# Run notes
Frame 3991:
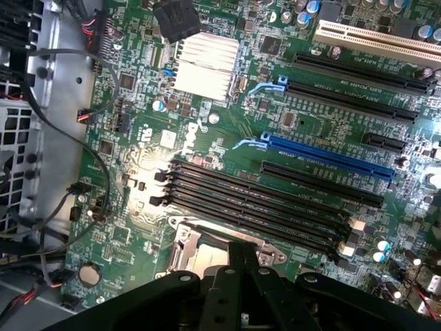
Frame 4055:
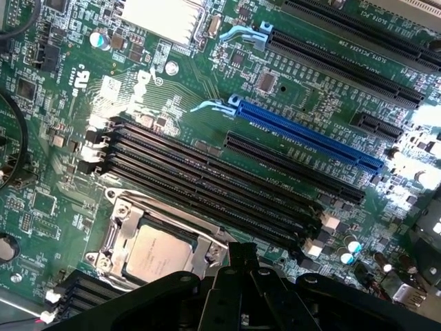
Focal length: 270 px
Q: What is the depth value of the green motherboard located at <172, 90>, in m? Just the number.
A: 0.163
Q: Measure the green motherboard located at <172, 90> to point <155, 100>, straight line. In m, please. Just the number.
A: 0.013
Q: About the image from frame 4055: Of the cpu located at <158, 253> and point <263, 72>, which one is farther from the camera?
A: cpu located at <158, 253>
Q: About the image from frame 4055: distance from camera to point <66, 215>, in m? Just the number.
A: 0.194
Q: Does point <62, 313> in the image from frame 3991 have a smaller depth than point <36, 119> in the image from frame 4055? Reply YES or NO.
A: NO
